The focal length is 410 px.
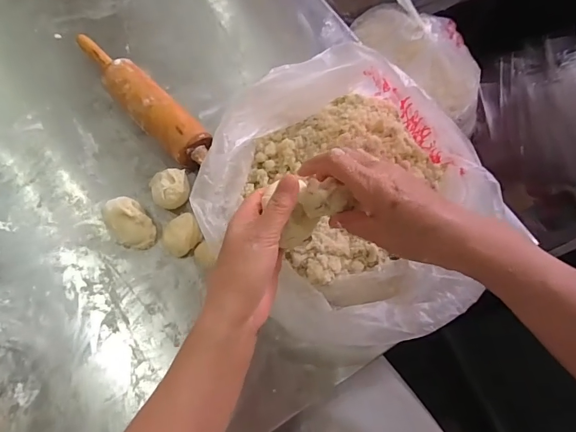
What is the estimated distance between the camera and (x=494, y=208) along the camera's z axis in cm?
40.6

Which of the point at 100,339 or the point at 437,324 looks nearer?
the point at 437,324

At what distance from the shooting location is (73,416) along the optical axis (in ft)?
1.433

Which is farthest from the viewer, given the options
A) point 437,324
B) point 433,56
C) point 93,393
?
point 433,56

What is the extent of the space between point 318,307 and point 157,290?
0.195 metres

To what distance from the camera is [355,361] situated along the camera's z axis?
488 millimetres

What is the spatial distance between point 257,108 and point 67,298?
12.18 inches

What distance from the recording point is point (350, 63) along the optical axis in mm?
443

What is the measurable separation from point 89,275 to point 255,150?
0.803 feet

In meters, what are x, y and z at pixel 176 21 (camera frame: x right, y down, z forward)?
(-0.169, -0.295, 0.625)

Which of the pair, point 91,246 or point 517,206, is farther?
point 517,206

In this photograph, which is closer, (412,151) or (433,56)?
(412,151)

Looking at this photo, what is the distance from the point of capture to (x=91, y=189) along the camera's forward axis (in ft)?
1.744

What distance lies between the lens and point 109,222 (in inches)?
19.00

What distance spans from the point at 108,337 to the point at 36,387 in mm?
89

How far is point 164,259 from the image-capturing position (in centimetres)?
49.5

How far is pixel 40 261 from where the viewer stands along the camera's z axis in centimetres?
49.2

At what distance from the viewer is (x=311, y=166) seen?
0.367 metres

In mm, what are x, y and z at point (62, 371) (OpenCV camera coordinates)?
(-247, 170, 452)

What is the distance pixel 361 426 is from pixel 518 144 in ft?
2.414

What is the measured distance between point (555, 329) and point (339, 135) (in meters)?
0.297

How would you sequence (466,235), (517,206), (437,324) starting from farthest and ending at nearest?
1. (517,206)
2. (437,324)
3. (466,235)

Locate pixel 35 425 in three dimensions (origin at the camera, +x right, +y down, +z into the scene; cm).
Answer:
(-26.5, 22.0, 43.2)
